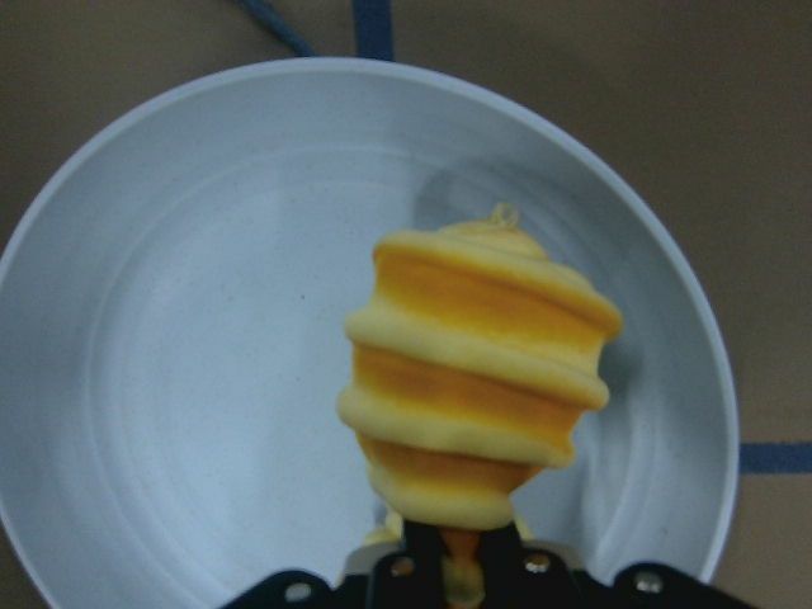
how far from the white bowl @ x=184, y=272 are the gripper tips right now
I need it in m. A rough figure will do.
Distance from the claw tips to the white bowl is estimated at 0.10 meters.
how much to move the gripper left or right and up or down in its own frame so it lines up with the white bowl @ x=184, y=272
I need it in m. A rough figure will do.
Aligning the claw with the white bowl @ x=184, y=272 in the gripper's own frame takes 0.08 meters left and 0.07 meters up.
